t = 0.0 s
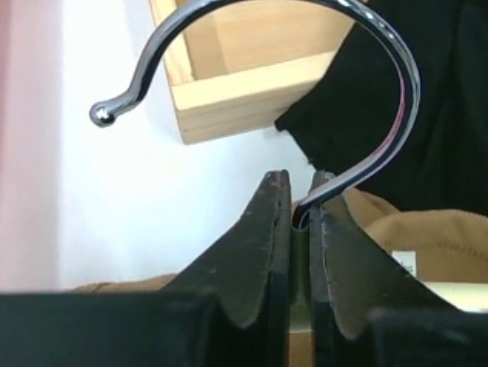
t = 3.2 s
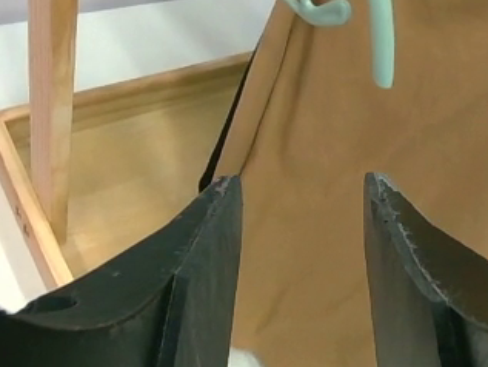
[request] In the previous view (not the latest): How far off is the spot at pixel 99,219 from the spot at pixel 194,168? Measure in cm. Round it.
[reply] 6
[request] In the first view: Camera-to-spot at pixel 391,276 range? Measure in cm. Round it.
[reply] 8
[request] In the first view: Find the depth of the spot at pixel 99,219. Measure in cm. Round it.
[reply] 36
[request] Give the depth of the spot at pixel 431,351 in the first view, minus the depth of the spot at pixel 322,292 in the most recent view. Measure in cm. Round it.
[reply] -46
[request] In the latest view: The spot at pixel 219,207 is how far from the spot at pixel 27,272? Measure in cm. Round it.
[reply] 50
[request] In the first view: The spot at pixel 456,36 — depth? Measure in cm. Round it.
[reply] 34
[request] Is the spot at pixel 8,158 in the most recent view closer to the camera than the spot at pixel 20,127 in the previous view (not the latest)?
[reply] No
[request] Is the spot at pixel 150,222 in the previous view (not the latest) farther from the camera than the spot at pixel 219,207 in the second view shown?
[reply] Yes
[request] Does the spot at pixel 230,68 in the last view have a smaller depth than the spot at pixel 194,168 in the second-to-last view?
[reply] No
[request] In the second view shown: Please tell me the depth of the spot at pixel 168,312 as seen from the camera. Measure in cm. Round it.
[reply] 8
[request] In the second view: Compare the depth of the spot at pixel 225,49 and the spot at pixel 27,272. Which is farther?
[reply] spot at pixel 225,49
